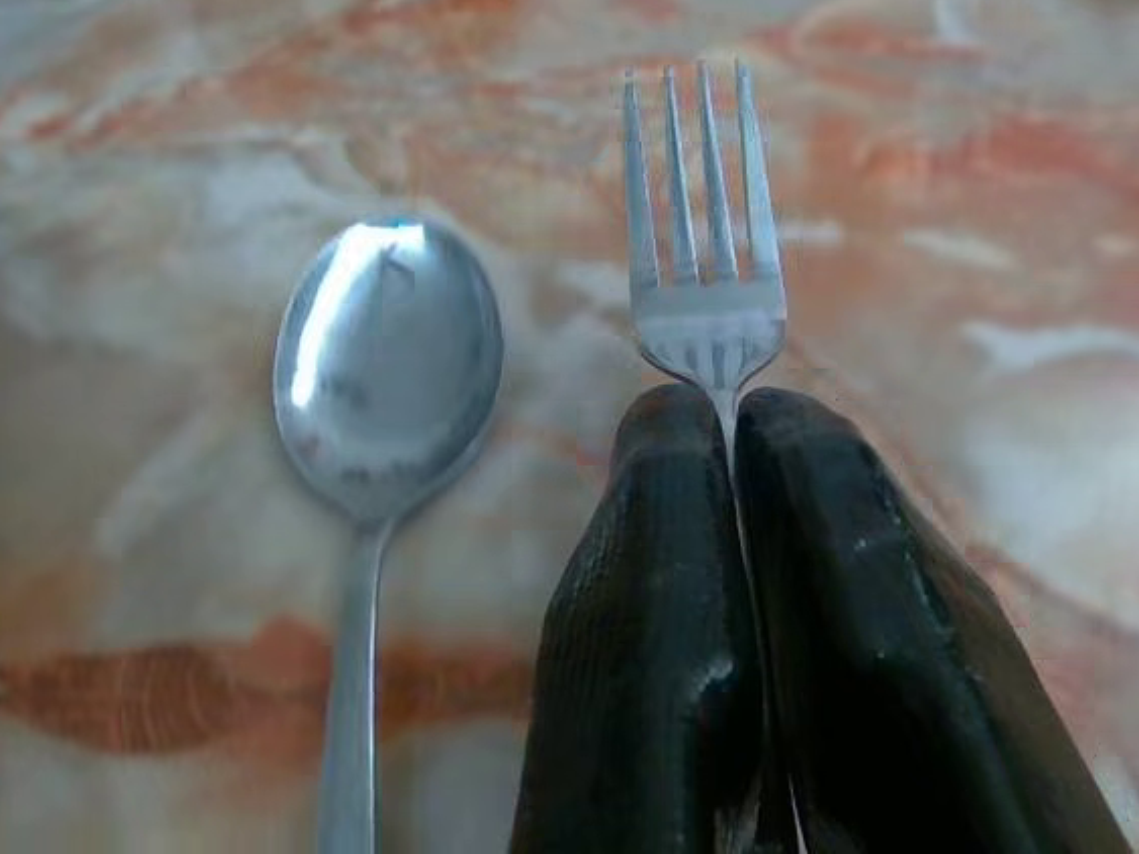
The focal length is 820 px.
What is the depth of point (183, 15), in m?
0.27
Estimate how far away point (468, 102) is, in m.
0.22
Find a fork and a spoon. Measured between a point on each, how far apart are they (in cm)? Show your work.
Fork: at (711, 328), depth ≈ 13.0 cm
Spoon: at (387, 367), depth ≈ 13.5 cm
Gap in the image plane ≈ 5.3 cm
Depth gap = 13.5 − 13.0 = 0.5 cm
Total distance = √(gap in the image plane² + depth gap²) = √(5.3² + 0.5²) = 5.3 cm
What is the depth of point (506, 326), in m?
0.16
